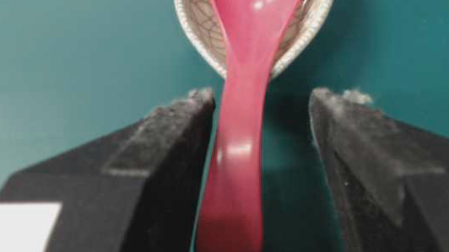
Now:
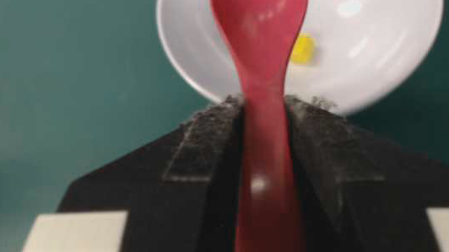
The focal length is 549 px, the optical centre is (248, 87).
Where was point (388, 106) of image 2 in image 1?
out of view
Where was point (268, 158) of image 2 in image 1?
moved
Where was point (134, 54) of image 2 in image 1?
out of view
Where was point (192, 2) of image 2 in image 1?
out of view
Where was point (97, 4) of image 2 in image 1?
out of view
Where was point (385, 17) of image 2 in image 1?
out of view
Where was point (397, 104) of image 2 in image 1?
out of view
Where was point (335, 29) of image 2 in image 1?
out of view
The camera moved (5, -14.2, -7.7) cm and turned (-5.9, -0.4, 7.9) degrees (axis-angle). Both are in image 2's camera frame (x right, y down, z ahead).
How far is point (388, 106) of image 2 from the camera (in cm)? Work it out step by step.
Same point in image 1: out of view, so can't triangulate
Depth by eye ~ 34.1 cm
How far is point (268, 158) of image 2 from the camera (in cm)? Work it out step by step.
Same point in image 1: it moved, so can't triangulate
Depth by eye ~ 14.9 cm
